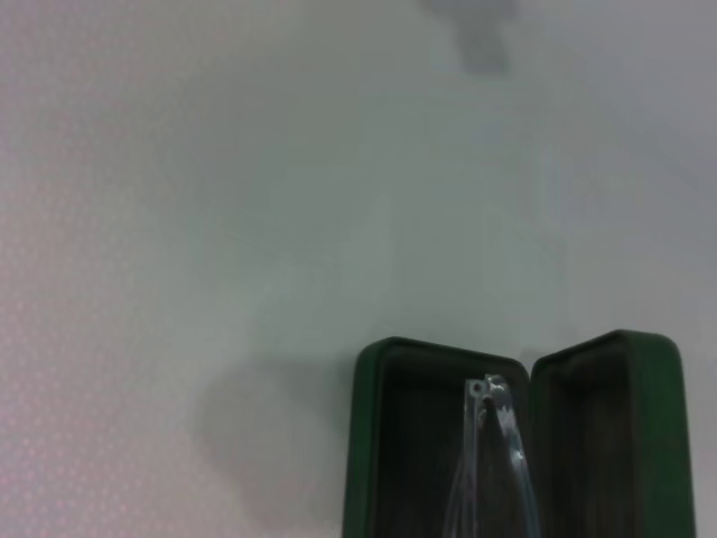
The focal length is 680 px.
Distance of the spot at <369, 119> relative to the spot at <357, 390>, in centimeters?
My estimate is 10.7 centimetres.
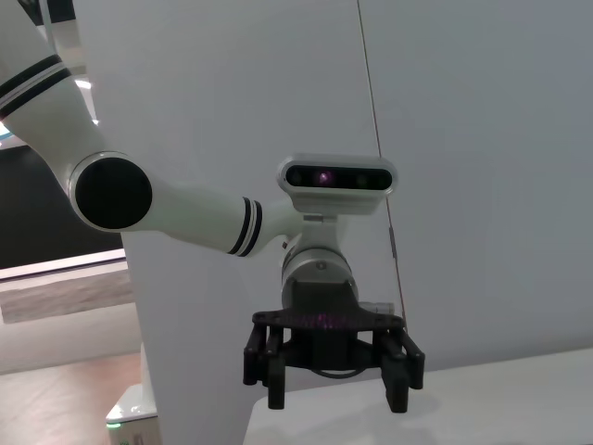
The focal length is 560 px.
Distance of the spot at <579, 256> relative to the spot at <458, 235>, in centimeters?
My estimate is 17.6 centimetres.
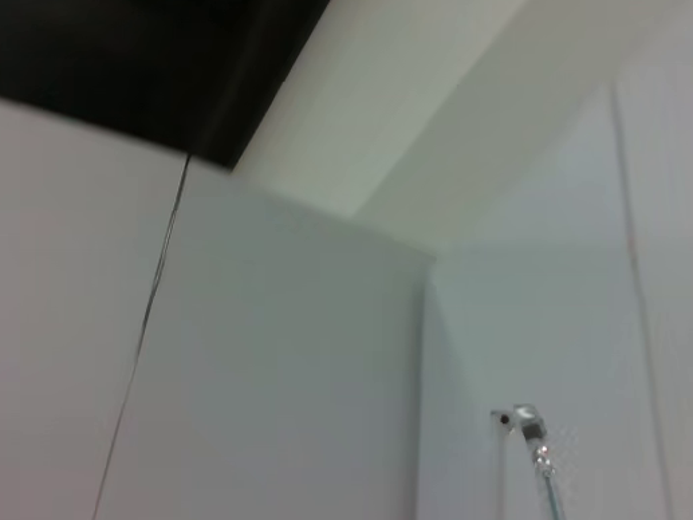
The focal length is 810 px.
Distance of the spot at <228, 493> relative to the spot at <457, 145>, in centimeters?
My estimate is 68.8 centimetres.
